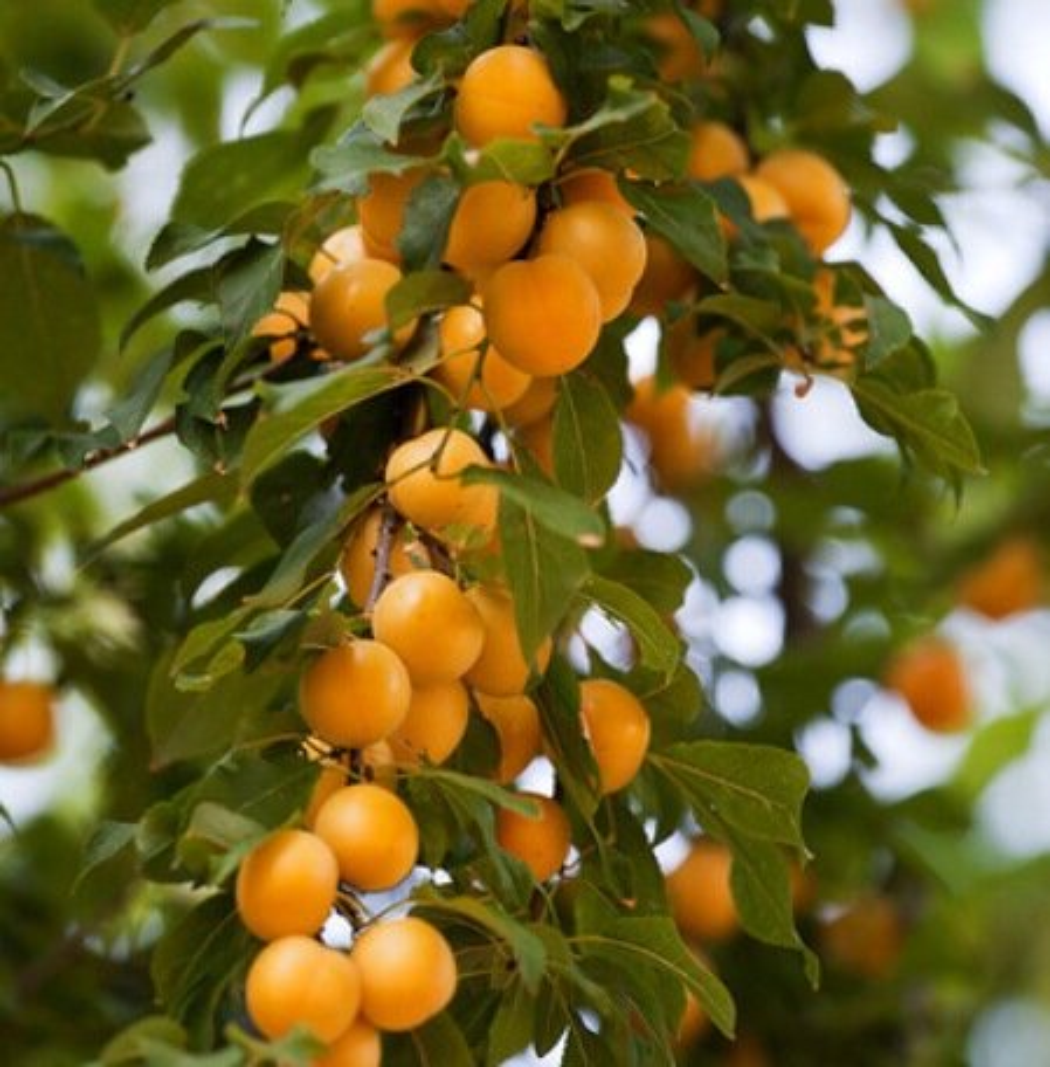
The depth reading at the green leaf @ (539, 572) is 72.7 centimetres.
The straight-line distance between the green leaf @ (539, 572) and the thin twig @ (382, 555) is 4.9 centimetres.
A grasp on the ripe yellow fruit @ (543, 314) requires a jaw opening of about 2.8 centimetres.
